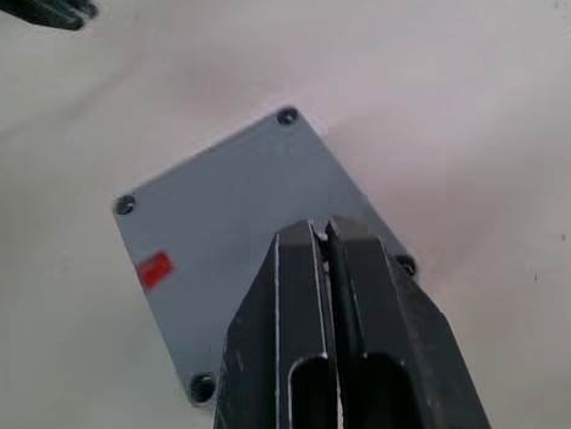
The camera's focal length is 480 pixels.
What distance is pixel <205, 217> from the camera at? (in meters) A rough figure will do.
Approximately 0.14 m.
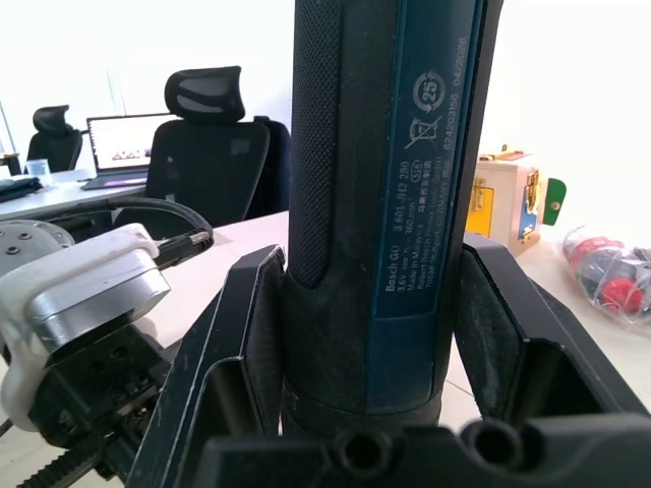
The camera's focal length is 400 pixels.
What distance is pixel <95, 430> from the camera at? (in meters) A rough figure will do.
Approximately 0.15 m.
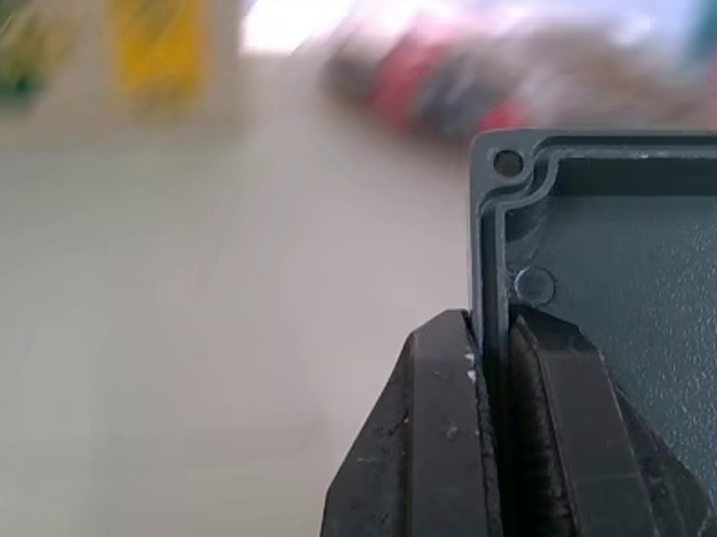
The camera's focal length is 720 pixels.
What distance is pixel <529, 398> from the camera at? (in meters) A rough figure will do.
Approximately 0.07 m.
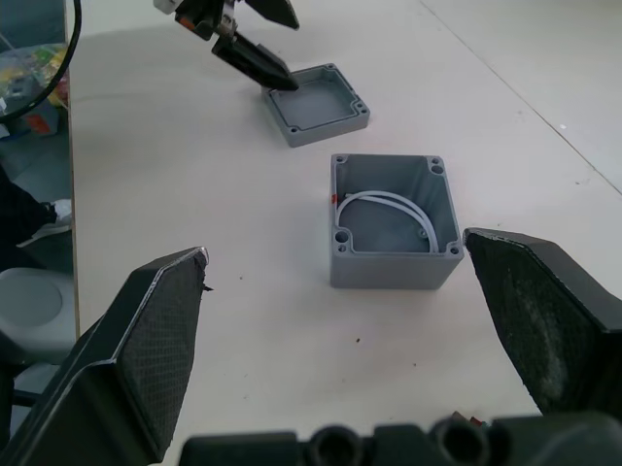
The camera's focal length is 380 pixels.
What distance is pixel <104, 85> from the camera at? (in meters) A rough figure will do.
Approximately 0.34 m.
